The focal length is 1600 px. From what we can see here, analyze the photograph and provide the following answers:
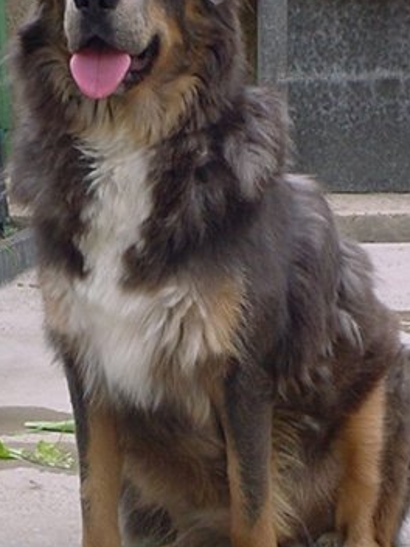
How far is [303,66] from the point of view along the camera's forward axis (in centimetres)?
1064

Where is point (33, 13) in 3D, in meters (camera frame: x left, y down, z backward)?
(0.44, -0.67, -4.11)

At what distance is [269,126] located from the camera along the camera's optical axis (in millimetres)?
4090

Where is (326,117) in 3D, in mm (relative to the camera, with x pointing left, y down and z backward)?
(-808, -1035, -10631)

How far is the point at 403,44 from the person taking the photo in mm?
10621

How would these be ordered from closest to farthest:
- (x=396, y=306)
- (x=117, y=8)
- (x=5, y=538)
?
(x=117, y=8) < (x=5, y=538) < (x=396, y=306)

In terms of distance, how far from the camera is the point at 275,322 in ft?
12.8

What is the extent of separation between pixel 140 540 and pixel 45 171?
3.53 ft

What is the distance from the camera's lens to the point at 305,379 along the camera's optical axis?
4024 millimetres

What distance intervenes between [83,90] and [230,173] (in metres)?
0.41

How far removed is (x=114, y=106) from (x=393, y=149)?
22.4ft

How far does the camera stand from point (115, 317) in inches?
151

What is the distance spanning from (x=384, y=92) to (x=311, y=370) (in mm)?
6802

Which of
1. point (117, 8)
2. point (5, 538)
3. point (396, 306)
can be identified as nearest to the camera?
point (117, 8)

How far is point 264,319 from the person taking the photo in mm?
3876

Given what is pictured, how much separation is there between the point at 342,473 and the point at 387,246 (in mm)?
5524

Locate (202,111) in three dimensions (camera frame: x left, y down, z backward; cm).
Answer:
(1, -40, -399)

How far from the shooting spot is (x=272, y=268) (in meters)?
3.92

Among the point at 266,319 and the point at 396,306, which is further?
the point at 396,306

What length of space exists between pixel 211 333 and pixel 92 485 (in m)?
0.51

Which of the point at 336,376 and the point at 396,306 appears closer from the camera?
the point at 336,376

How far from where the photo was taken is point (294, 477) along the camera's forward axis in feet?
13.6

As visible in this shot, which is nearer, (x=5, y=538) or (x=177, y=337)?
(x=177, y=337)
